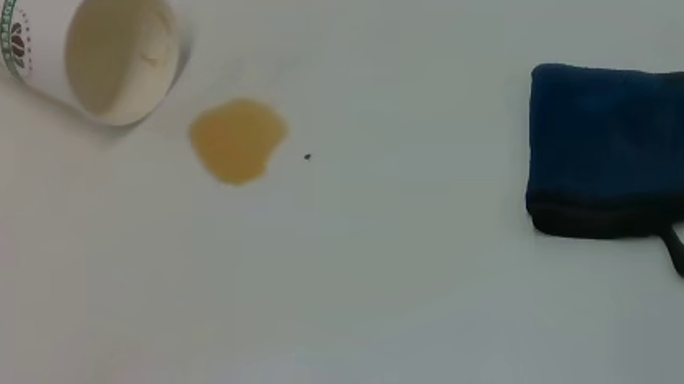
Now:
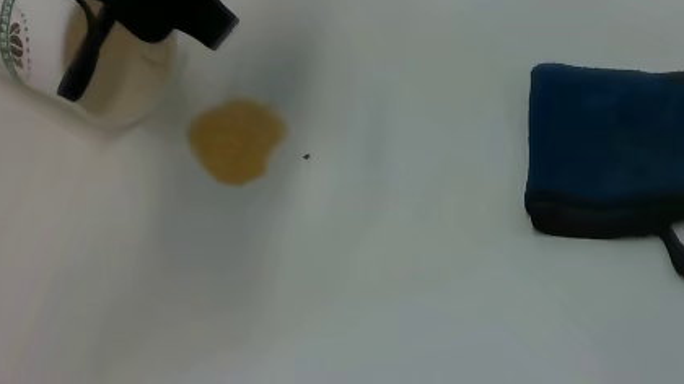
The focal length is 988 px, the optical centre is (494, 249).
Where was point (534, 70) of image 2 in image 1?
[536, 71]
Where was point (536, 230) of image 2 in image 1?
[537, 230]
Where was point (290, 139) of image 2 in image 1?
[291, 138]
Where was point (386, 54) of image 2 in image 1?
[387, 54]
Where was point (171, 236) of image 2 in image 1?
[172, 236]
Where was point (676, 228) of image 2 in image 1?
[677, 229]
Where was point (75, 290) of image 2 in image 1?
[76, 289]
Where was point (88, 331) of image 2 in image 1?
[89, 330]
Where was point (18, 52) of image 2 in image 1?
[19, 52]
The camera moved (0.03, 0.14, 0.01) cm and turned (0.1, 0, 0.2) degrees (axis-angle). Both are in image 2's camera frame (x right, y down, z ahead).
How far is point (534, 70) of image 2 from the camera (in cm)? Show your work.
Match in image 1: (536, 71)
Lens distortion: small
Corrected for the turn = (536, 71) rotated by (-0.1, 0, -0.2) degrees = (535, 73)
Parallax in y = 73 - 70 = 3 px, too small to triangulate
Estimated depth: about 60.3 cm
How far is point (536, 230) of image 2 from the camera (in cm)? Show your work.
Match in image 1: (537, 230)
Lens distortion: small
Corrected for the turn = (537, 230) rotated by (-0.1, 0, -0.2) degrees = (537, 232)
Parallax in y = 232 - 230 = 2 px, too small to triangulate
Estimated depth: about 56.4 cm
